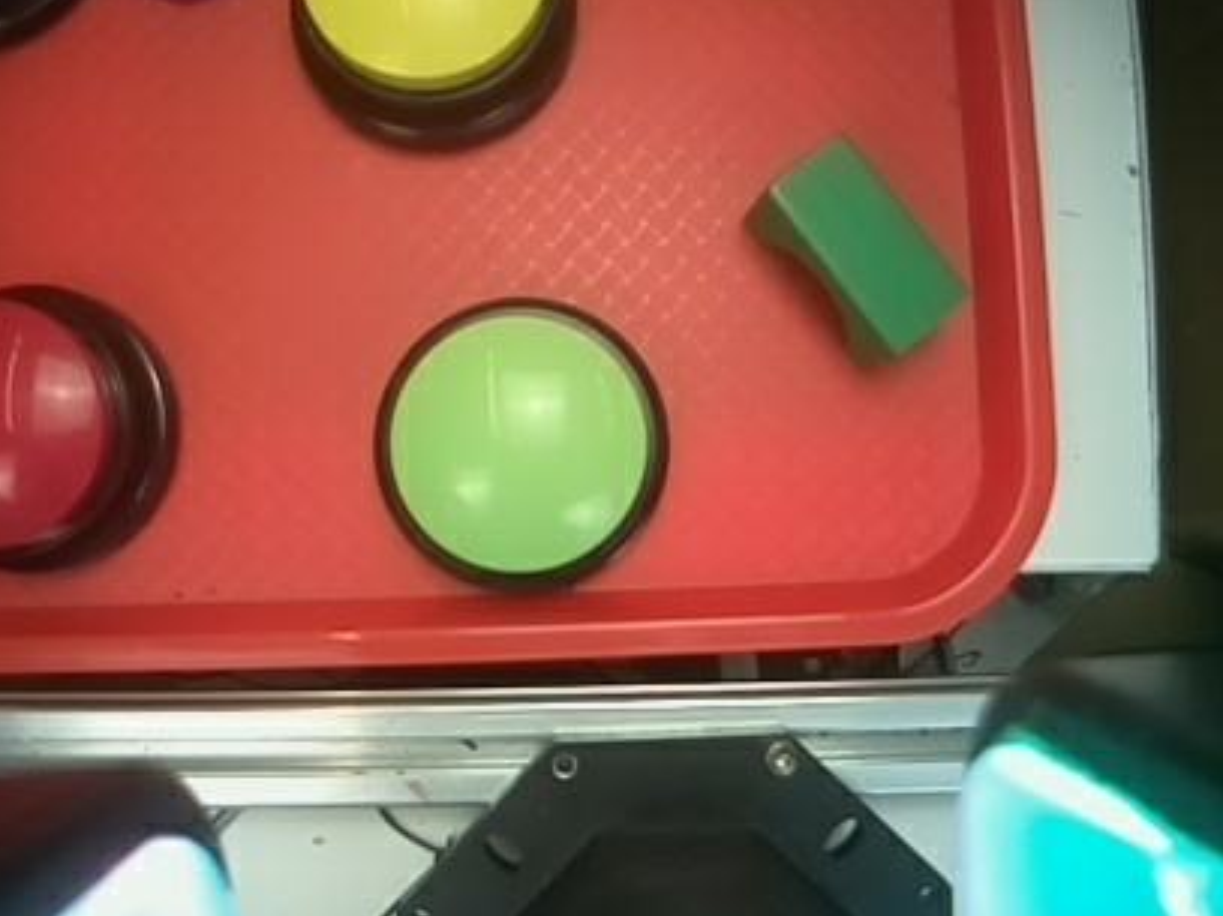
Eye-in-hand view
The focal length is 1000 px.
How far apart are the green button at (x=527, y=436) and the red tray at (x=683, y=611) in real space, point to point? The distance is about 7.5cm.
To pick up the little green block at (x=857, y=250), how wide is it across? Close to 3.6cm.
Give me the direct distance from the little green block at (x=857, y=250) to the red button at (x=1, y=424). ~26.0cm
